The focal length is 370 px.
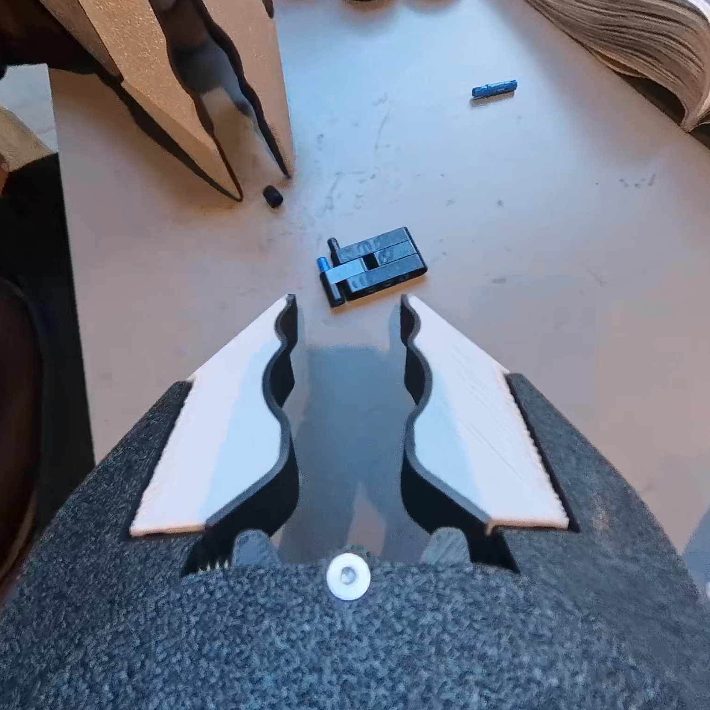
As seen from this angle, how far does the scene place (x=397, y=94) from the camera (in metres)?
0.207

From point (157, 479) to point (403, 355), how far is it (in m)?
0.112

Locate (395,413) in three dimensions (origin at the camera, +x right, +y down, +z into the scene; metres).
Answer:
(0.017, 0.024, 0.157)

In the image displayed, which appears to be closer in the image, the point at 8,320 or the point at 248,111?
the point at 248,111

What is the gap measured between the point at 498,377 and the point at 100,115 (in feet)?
0.895

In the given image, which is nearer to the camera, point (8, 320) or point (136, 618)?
point (136, 618)

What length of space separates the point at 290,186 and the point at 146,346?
10.8 centimetres

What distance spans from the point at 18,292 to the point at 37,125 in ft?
4.393

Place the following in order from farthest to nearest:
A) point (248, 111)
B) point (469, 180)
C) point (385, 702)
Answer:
point (248, 111) > point (469, 180) > point (385, 702)

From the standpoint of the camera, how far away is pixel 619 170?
7.16 inches

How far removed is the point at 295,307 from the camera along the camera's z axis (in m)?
0.138

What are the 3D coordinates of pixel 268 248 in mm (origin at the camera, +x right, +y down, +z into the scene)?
(-43, -54, 184)

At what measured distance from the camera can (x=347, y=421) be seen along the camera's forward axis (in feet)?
0.515

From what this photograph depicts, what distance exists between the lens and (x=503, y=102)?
20.0cm

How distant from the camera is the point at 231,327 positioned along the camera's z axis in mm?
173

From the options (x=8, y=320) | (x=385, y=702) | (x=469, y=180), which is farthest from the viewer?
(x=8, y=320)

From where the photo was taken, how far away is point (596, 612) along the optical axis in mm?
54

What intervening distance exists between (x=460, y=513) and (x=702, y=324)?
16.2 centimetres

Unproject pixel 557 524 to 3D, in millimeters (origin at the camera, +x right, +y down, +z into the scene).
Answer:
(34, 28, 64)

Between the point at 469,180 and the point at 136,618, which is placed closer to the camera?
the point at 136,618

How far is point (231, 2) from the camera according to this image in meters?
0.151

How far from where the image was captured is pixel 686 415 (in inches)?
5.84

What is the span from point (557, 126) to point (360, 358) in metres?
0.163
